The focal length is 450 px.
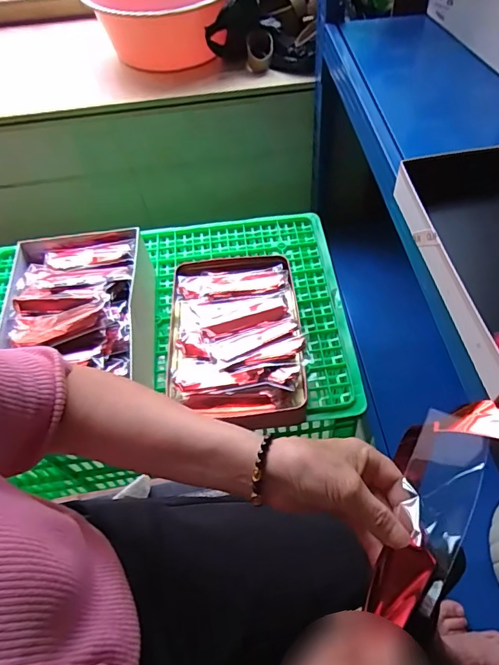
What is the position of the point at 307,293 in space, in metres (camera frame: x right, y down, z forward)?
(0.109, -0.071, 0.807)

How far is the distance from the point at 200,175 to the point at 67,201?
0.390 meters

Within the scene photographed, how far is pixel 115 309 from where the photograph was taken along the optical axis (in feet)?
2.344

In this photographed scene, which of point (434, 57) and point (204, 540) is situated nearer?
point (204, 540)

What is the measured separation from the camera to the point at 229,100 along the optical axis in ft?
3.522

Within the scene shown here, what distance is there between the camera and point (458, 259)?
0.569 meters

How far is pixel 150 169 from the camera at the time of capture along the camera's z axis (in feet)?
3.939

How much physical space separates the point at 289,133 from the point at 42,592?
1.112 meters

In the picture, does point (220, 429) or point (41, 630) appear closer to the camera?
point (41, 630)

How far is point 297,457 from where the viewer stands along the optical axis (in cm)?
31.3

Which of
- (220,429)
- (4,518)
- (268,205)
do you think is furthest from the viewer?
(268,205)

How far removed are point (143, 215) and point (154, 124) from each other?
28.7cm

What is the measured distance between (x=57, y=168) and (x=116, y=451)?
106.3 centimetres

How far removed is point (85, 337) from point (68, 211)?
80.7cm

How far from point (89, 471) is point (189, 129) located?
81.7 centimetres

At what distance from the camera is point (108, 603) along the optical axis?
328 mm

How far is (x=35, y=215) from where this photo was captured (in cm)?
135.3

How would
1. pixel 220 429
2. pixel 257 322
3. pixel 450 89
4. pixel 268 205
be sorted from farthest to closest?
pixel 268 205 → pixel 450 89 → pixel 257 322 → pixel 220 429

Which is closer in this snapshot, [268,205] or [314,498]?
[314,498]

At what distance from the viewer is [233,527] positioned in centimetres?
45.5

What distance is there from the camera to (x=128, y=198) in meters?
1.286

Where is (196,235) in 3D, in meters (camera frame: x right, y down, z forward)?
(-0.101, -0.194, 0.913)

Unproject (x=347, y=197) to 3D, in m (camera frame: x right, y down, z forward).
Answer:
(0.276, -0.370, 1.222)
